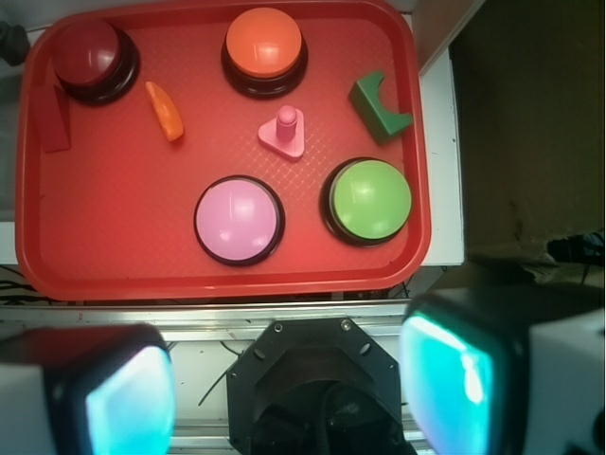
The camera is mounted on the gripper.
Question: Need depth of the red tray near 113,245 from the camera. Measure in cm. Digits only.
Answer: 29.3

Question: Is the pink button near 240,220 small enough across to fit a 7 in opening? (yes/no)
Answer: yes

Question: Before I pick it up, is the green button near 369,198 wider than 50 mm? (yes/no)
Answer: yes

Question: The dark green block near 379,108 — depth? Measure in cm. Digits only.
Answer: 28.9

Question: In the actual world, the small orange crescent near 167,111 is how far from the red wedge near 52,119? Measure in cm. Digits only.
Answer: 12.0

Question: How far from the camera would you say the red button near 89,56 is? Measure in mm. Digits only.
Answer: 271

